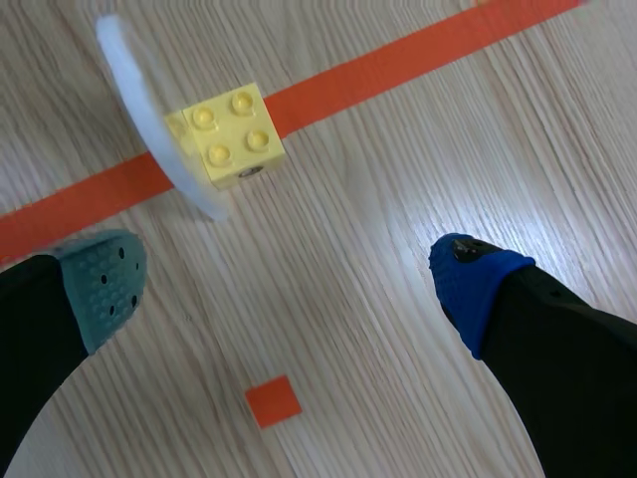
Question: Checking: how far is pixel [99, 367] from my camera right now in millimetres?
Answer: 181

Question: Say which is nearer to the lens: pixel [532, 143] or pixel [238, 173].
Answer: pixel [238, 173]

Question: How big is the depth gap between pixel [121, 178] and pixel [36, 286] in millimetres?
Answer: 107

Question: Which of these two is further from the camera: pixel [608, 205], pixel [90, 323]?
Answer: pixel [608, 205]

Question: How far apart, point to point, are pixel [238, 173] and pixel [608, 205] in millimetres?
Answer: 190

